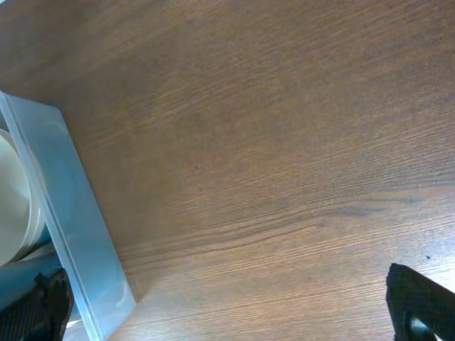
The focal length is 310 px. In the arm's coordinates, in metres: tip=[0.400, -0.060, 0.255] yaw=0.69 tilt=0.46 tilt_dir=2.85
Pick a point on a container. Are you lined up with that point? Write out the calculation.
Container: at (33, 120)
Going straight down, the gripper lands at: (284, 192)
Gap right in the image ~ -0.282 m
Gap up in the image ~ 0.079 m
Image right, in the arm's axes = (cos(yaw), sin(yaw)) = (cos(0.69), sin(0.69)) = (0.771, 0.637)
Image up, in the arm's axes = (-sin(yaw), cos(yaw)) = (-0.637, 0.771)
Move = gap right * image right + gap up * image up = -0.282 * (0.771, 0.637) + 0.079 * (-0.637, 0.771) = (-0.268, -0.119) m
Target = tip + move = (0.400, -0.060) + (-0.268, -0.119) = (0.132, -0.179) m
Distance to move = sqrt((-0.268)**2 + (-0.119)**2) = 0.293 m
Lined up (within 0.02 m)? 0.293 >= 0.02, so no
